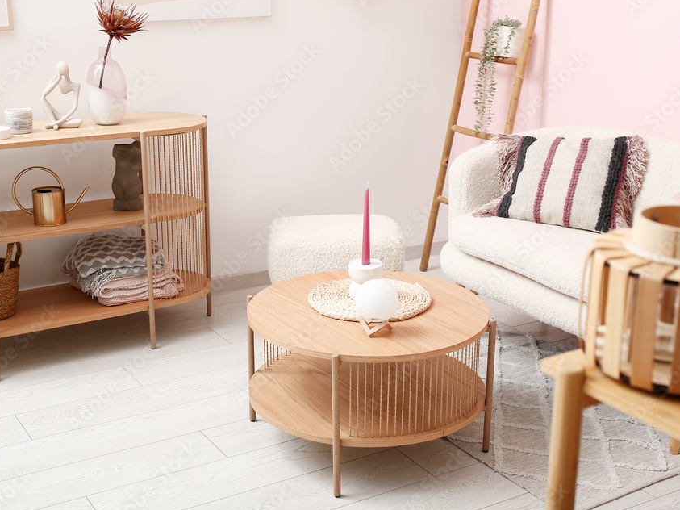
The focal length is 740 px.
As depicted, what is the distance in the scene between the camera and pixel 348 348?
6.14 ft

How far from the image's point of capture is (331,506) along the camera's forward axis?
1.89 m

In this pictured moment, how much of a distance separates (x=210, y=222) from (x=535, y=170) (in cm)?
145

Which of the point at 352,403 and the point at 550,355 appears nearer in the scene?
the point at 352,403

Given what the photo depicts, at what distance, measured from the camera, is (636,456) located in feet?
6.92

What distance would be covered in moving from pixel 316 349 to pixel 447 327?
1.27 ft

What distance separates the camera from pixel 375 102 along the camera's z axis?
3.67 m

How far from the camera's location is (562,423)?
887mm

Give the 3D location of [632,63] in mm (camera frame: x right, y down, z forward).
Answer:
(1183, -775, 3015)

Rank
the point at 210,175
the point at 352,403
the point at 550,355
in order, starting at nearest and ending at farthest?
the point at 352,403 → the point at 550,355 → the point at 210,175

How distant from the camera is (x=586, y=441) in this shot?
2.18m

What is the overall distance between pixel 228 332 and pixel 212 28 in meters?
1.31

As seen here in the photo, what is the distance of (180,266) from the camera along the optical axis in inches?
124

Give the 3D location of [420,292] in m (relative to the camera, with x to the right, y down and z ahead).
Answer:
(0.25, 0.11, 2.26)

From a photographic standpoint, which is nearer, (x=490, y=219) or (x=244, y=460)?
(x=244, y=460)

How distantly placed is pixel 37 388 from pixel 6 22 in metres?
1.37

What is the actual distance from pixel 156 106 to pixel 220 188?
0.47m

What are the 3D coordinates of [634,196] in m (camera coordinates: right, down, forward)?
(1.07, -0.21, 2.72)

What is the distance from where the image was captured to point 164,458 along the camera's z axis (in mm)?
2094

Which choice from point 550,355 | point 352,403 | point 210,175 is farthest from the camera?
point 210,175

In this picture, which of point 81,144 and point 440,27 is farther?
point 440,27

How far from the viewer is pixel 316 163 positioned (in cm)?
358

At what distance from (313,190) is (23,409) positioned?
173cm
